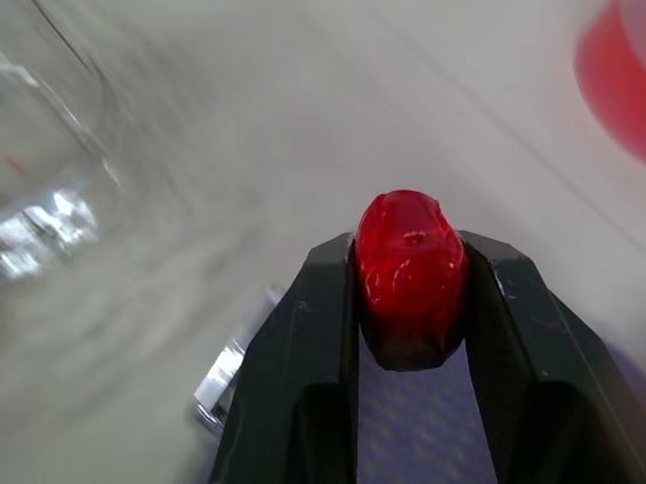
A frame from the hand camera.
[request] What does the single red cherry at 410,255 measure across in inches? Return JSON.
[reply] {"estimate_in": 0.7}
